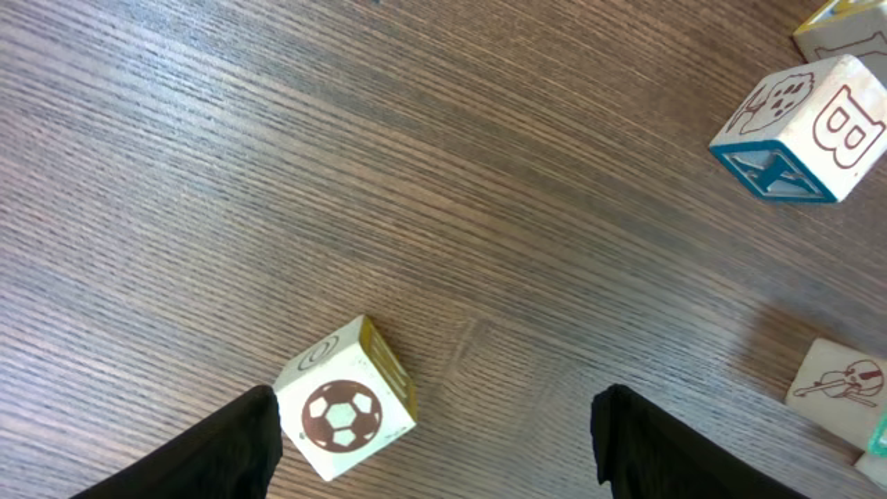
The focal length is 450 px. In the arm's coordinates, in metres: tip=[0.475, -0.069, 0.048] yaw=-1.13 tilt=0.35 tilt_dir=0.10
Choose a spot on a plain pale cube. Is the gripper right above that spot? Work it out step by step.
Plain pale cube: pixel (836, 395)
Spot straight below the gripper: (421, 328)
Error right in the picture ≈ 0.147 m
Error up in the picture ≈ -0.024 m
Picture right, in the arm's axes = (cos(yaw), sin(yaw)) = (cos(-1.13), sin(-1.13)) = (0.427, -0.904)
Picture up, in the arm's axes = (-sin(yaw), cos(yaw)) = (0.904, 0.427)
Move = error right × picture right + error up × picture up = 0.147 × (0.427, -0.904) + (-0.024) × (0.904, 0.427) = (0.041, -0.143) m
Target = tip + move = (0.475, -0.069) + (0.041, -0.143) = (0.516, -0.212) m
Distance to move = √(0.041² + (-0.143)²) = 0.149 m
Lined up (within 0.02 m)? 0.149 ≥ 0.02, so no
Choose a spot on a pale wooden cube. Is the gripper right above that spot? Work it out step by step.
Pale wooden cube: pixel (798, 144)
Spot straight below the gripper: (421, 328)
Error right in the picture ≈ 0.105 m
Error up in the picture ≈ 0.060 m
Picture right, in the arm's axes = (cos(yaw), sin(yaw)) = (cos(-1.13), sin(-1.13)) = (0.427, -0.904)
Picture up, in the arm's axes = (-sin(yaw), cos(yaw)) = (0.904, 0.427)
Move = error right × picture right + error up × picture up = 0.105 × (0.427, -0.904) + 0.060 × (0.904, 0.427) = (0.099, -0.069) m
Target = tip + move = (0.475, -0.069) + (0.099, -0.069) = (0.574, -0.138) m
Distance to move = √(0.099² + (-0.069)²) = 0.121 m
Lined up (within 0.02 m)? 0.121 ≥ 0.02, so no
